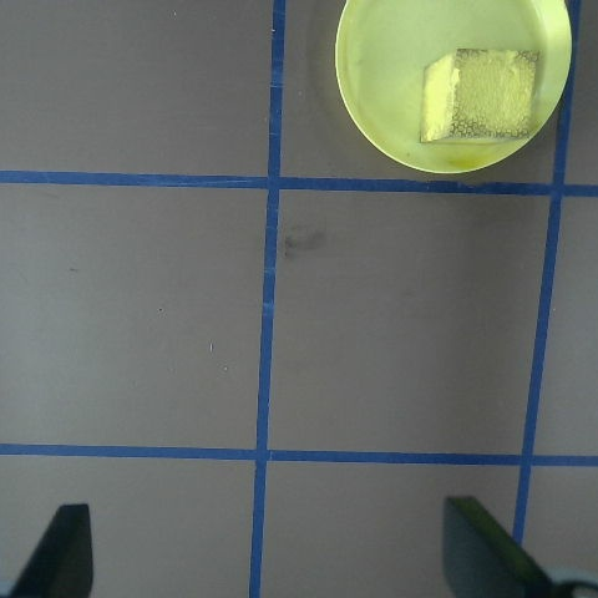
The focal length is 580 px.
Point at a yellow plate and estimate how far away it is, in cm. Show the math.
Position in the image: (389, 37)
Edge pixels: (339, 86), (563, 86)
Size in the image = 563 - 339 = 224 px
Physical size ~ 17.6 cm
Distance = focal length * physical size / size in the image = 580 * 17.6 / 224 = 45.6 cm
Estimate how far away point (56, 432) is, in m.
0.514
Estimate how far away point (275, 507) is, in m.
0.525
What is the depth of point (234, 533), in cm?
52.9
